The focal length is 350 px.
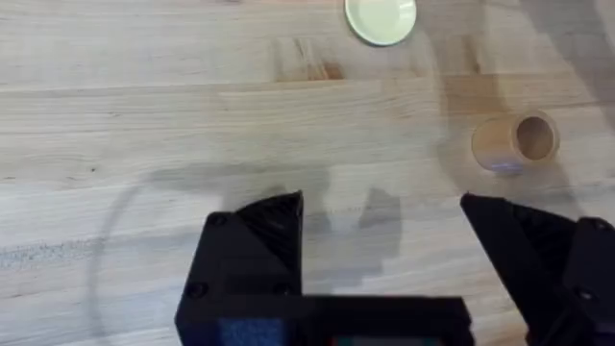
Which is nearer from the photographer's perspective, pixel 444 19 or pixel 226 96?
pixel 226 96

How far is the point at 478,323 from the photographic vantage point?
1.291 feet

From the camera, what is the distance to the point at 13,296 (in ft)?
1.01

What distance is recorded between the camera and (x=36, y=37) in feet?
1.04

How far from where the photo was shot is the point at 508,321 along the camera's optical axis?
0.40 metres

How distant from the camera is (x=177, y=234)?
1.098ft

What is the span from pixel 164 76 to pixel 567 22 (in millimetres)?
476

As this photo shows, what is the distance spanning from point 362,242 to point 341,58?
198 mm

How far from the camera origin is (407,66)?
388 millimetres

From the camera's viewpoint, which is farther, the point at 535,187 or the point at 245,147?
the point at 535,187

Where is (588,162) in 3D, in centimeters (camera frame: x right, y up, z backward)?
(34.8, 1.7, -42.9)

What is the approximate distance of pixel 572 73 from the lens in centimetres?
42.9

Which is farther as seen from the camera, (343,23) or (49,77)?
(343,23)

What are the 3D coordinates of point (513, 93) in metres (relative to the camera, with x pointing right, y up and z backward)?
(0.246, 0.098, -0.412)

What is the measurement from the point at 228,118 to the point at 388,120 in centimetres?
17.1

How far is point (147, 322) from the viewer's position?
32.7 cm

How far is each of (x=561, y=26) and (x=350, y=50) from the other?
27.5 centimetres
